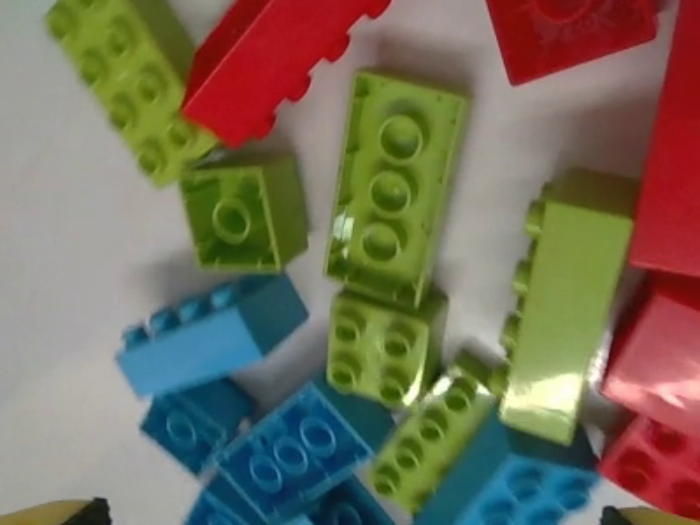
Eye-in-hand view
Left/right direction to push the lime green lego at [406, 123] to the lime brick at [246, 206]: left.
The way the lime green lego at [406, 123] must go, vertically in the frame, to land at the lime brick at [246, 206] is down.
